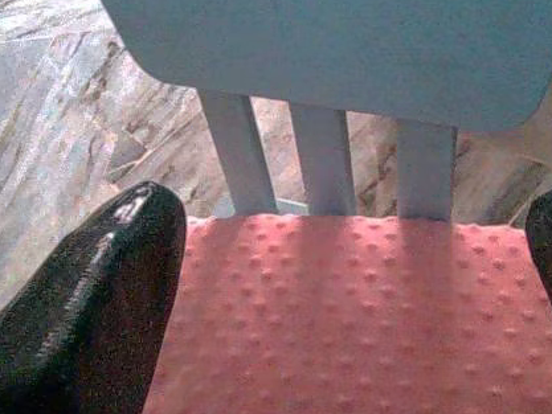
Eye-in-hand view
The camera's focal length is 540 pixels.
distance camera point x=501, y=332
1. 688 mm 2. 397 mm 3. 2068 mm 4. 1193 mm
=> 2.
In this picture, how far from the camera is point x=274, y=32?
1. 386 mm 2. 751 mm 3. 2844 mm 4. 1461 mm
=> 1.
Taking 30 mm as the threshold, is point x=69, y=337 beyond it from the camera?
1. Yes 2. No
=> 1.
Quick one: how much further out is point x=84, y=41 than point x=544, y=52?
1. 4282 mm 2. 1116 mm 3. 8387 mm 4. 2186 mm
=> 2.
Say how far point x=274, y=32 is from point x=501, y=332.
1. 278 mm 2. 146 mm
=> 1.
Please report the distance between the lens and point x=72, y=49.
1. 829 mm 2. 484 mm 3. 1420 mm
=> 3.
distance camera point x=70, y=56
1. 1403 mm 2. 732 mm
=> 1.
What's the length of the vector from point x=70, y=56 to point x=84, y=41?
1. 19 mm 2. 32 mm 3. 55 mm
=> 3.
